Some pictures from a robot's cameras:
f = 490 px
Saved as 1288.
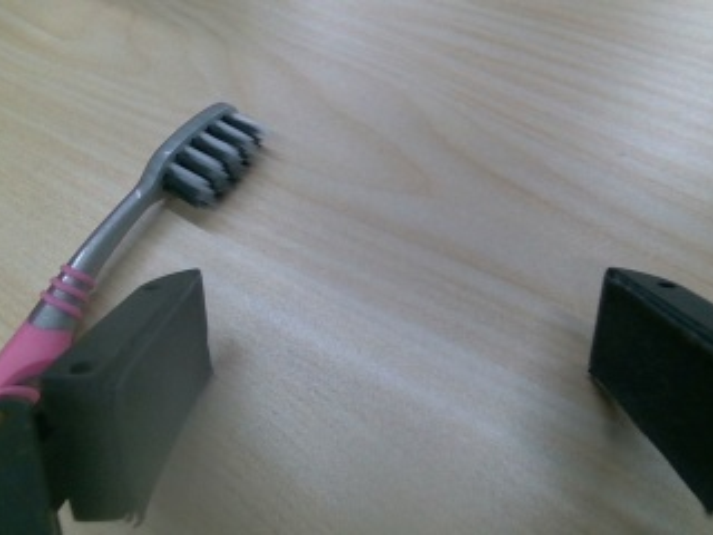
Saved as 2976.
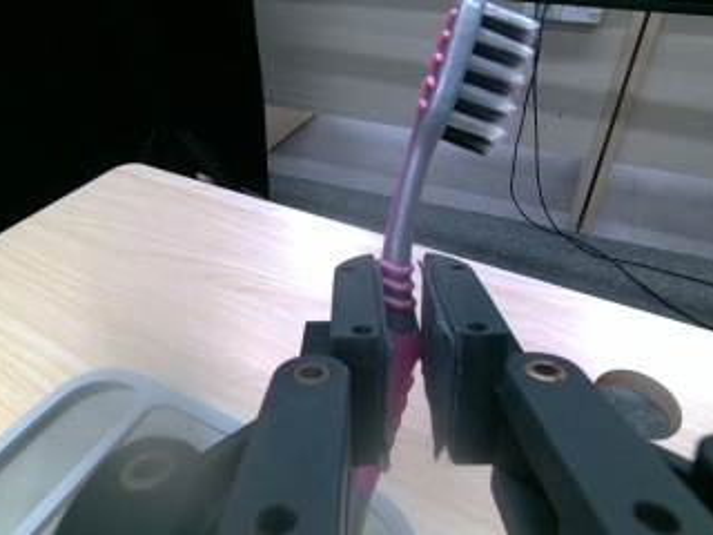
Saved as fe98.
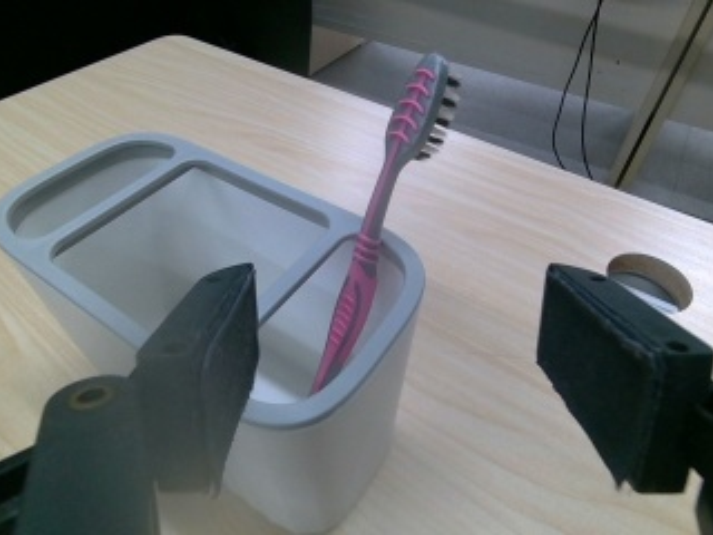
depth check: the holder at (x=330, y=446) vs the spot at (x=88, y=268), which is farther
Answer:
The spot at (x=88, y=268).
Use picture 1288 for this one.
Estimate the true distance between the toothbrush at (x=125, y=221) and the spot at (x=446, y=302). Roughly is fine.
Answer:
~76 millimetres.
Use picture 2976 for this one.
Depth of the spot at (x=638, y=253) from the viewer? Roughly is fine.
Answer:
~1532 millimetres.
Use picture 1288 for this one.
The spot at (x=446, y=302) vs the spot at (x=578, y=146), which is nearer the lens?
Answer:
The spot at (x=446, y=302).
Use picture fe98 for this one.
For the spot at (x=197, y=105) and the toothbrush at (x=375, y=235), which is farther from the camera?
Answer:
The spot at (x=197, y=105).
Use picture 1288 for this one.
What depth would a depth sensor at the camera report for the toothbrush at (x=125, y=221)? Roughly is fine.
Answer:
~112 millimetres.
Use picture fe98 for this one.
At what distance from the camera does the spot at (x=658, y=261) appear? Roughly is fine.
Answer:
~319 millimetres.
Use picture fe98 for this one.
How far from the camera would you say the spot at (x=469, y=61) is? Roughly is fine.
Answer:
~1514 millimetres.
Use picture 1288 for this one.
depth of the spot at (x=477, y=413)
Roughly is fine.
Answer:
~98 millimetres.
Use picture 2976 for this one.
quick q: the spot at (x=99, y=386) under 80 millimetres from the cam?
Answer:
No.
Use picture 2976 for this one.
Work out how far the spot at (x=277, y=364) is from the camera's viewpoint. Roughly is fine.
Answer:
~333 millimetres.
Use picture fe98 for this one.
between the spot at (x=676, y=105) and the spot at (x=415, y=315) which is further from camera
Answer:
The spot at (x=676, y=105).
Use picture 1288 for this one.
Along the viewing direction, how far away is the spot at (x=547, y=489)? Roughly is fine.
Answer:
~91 millimetres.
